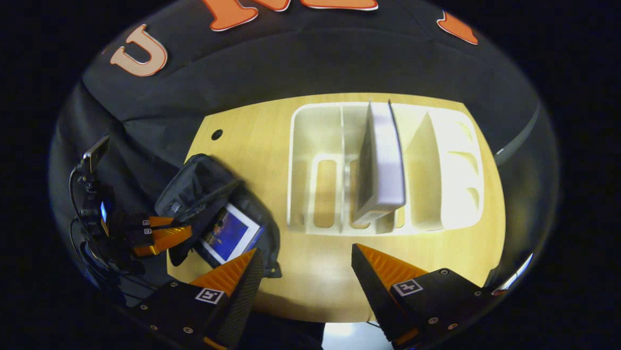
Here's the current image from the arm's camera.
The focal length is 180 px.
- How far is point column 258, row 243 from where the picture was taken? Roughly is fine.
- Roughly 36 centimetres
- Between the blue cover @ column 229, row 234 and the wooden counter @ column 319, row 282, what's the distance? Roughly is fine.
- Roughly 25 centimetres
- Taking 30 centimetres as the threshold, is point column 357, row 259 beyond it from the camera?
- Nope
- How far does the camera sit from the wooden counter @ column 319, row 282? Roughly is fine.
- Roughly 32 centimetres
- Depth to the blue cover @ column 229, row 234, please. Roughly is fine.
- Roughly 37 centimetres
